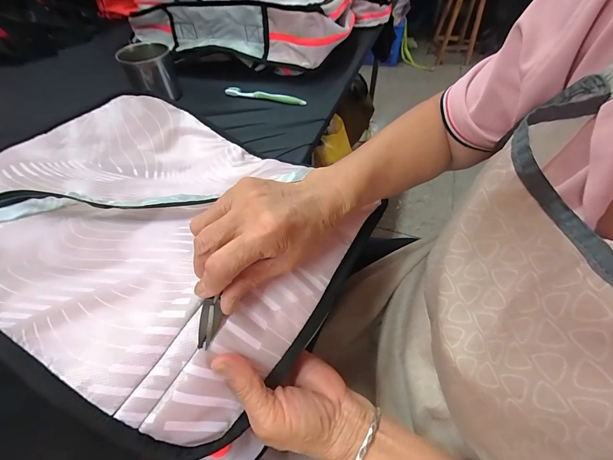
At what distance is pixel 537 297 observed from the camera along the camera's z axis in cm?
15.7

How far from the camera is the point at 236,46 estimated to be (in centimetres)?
68.7

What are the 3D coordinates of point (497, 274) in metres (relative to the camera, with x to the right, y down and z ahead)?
(0.124, 0.029, 0.192)

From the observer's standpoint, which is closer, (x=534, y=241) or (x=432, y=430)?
(x=534, y=241)

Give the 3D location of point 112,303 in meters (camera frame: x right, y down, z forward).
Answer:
(-0.149, 0.056, 0.233)

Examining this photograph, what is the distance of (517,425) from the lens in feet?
0.533

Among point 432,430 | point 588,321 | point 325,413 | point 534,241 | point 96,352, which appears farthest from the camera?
point 432,430

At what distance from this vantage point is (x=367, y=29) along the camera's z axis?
911 mm

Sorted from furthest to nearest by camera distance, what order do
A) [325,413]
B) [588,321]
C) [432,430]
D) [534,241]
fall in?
[432,430] → [325,413] → [534,241] → [588,321]

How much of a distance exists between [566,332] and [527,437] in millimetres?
68

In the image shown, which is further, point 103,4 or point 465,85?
point 103,4

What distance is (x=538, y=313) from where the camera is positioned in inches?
5.96

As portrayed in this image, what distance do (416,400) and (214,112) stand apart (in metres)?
0.596

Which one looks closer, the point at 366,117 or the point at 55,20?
the point at 55,20

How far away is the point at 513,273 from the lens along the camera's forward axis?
18.6cm

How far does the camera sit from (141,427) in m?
0.200

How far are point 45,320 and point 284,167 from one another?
0.999 ft

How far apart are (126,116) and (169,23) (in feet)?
1.253

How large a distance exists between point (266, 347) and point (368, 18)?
1.030 metres

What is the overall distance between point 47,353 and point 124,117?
1.306 ft

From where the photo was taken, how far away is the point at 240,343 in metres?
0.233

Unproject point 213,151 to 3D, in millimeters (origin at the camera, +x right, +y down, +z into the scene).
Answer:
(-147, -126, 471)

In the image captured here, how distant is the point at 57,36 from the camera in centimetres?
83.1
